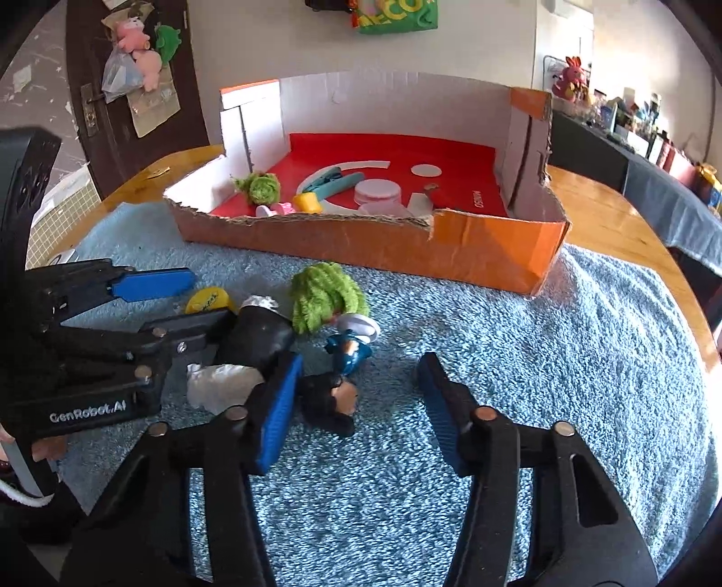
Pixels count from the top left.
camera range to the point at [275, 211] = 17.9 cm
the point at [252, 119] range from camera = 24.7 cm
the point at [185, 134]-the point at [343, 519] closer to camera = the point at [343, 519]
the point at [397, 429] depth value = 10.3 cm
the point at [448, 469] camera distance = 8.8 cm
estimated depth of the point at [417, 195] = 23.3 cm
